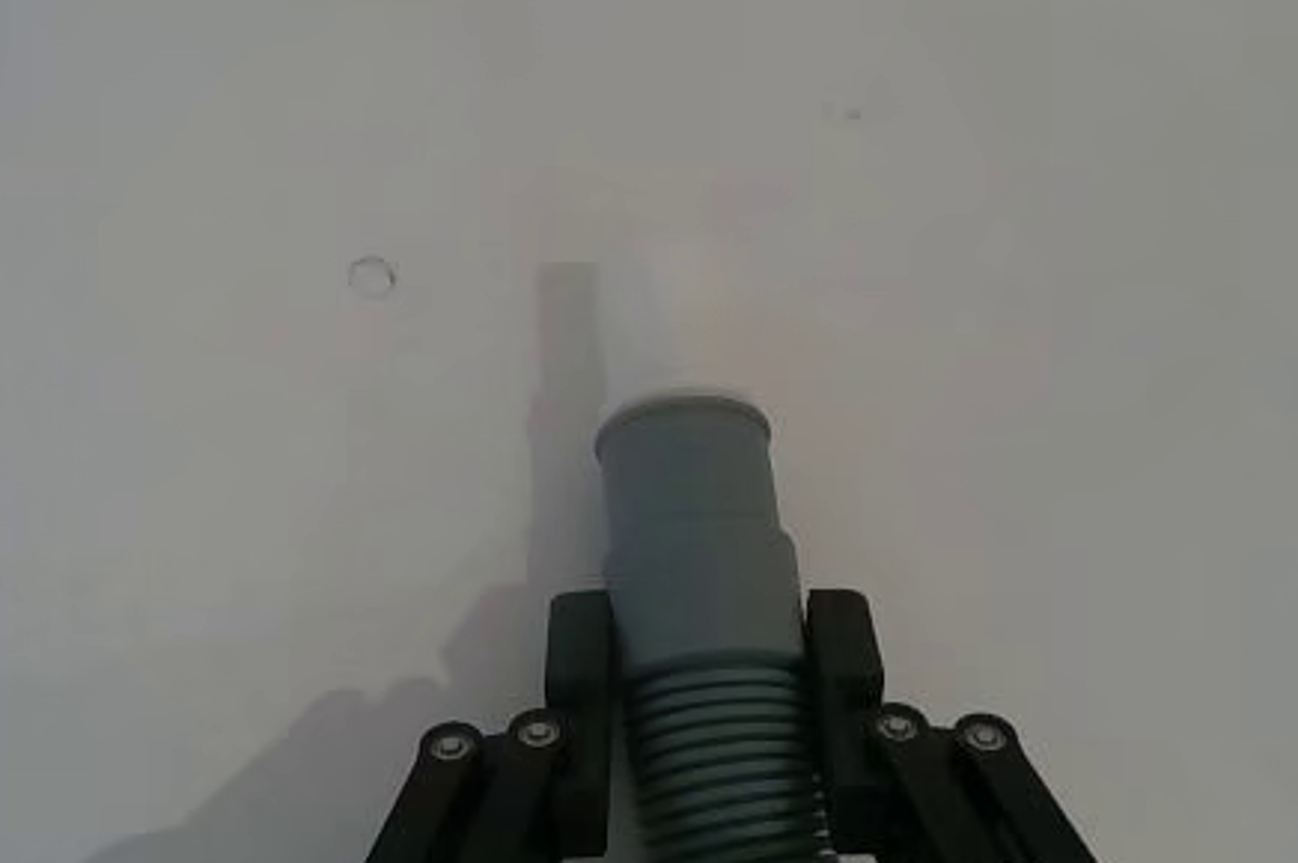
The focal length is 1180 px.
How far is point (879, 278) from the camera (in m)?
0.216
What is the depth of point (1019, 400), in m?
0.211
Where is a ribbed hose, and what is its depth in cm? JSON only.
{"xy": [718, 751], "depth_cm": 15.4}
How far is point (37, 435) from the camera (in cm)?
17.4
